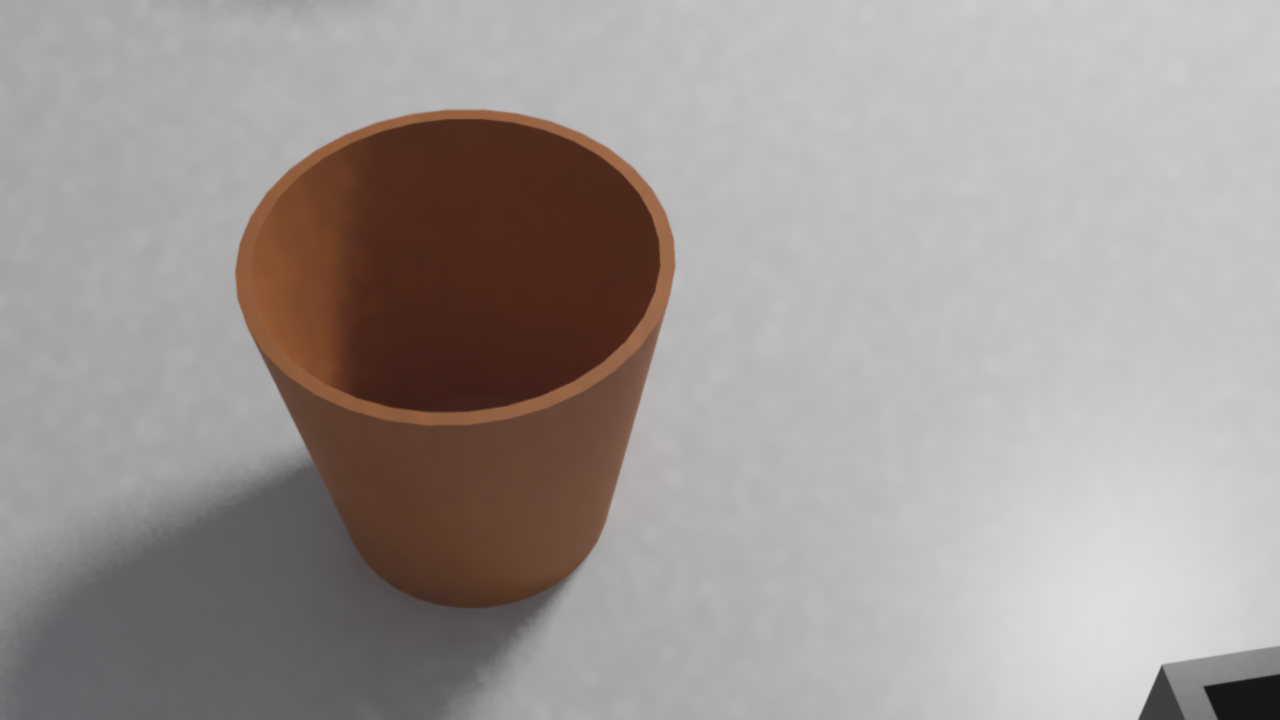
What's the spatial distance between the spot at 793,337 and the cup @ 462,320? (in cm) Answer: Around 8.6 cm.
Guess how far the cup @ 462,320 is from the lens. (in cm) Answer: 42.4 cm, roughly.
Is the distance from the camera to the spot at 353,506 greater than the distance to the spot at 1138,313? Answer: No.
